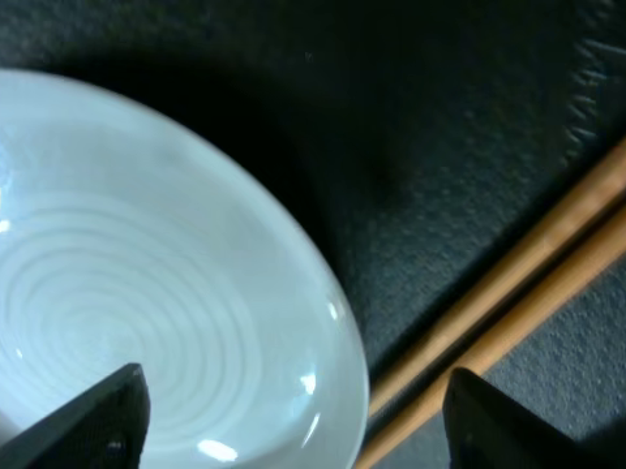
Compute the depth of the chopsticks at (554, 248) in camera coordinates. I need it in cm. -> 11.8 centimeters
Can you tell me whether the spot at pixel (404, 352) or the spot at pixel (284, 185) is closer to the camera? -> the spot at pixel (284, 185)
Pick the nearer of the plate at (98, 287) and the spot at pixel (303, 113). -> the spot at pixel (303, 113)
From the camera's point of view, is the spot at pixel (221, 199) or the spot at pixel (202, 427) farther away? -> the spot at pixel (202, 427)
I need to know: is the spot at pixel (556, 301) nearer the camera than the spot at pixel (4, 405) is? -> yes
